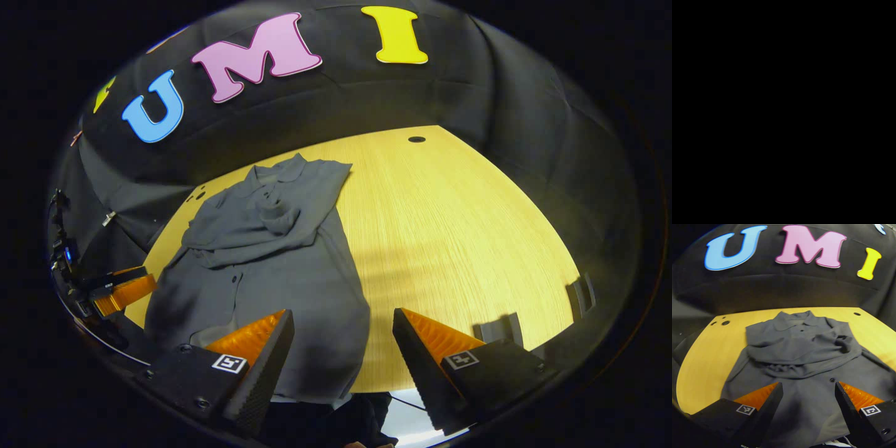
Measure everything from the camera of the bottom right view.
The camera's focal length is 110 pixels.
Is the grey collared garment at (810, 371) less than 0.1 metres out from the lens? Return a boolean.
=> false
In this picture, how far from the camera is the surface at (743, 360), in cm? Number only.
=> 32.0
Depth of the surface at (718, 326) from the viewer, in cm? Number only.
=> 55.2
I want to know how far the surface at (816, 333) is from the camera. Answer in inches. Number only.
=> 16.6
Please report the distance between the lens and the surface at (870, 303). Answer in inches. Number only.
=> 25.1
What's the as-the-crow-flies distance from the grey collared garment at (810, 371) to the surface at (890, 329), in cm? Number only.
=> 65.1
